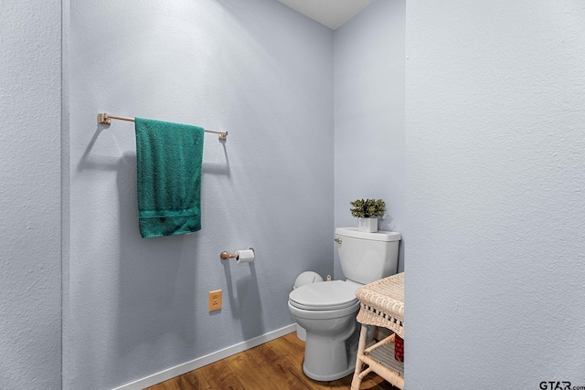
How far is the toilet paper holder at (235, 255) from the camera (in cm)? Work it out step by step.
Edge pixels: (220, 258), (255, 254)
Real size ≈ 21.5 cm
Size in the image = √((255 − 220)² + (258 − 254)²) = 35 px
Focal length ≈ 280 px
Distance = focal length × real size ÷ size in the image = 280 × 21.5 ÷ 35 = 172.0 cm
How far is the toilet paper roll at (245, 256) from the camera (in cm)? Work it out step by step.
Edge pixels: (236, 256), (255, 256)
Real size ≈ 11.3 cm
Size in the image = 255 − 236 = 19 px
Distance = focal length × real size ÷ size in the image = 280 × 11.3 ÷ 19 = 166.5 cm
